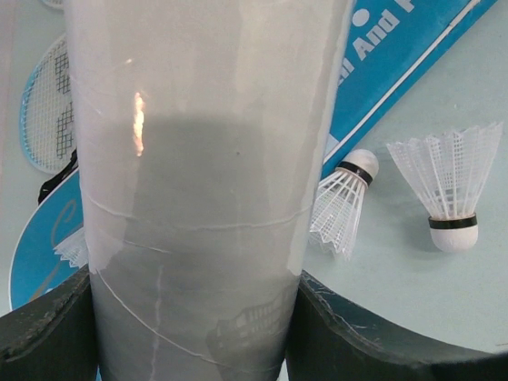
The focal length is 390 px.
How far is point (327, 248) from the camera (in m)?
0.306
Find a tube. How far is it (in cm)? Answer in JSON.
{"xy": [206, 76], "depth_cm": 6.7}
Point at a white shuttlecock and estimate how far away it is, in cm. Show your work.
Pixel: (444, 163)
Edges: (444, 133), (469, 247)
Apparent size = √((469 - 444)² + (247 - 133)²) = 117 px
True size ≈ 8.0 cm
Depth = focal length · true size / apparent size = 390 · 8.0 / 117 = 26.7 cm
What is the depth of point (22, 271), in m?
0.520
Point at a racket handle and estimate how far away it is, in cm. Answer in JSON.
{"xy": [59, 177], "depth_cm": 48.9}
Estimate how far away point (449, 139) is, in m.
0.266
